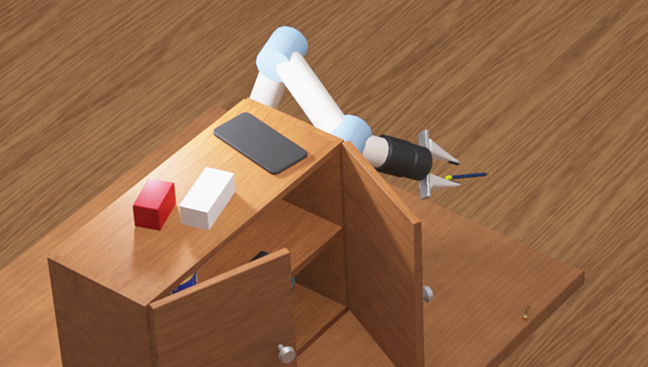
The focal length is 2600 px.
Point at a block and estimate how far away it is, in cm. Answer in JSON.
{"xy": [207, 199], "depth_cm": 404.3}
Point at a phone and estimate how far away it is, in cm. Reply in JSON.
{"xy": [260, 143], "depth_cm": 419.4}
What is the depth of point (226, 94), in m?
6.147
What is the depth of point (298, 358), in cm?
434.3
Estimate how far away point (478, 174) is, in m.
4.469
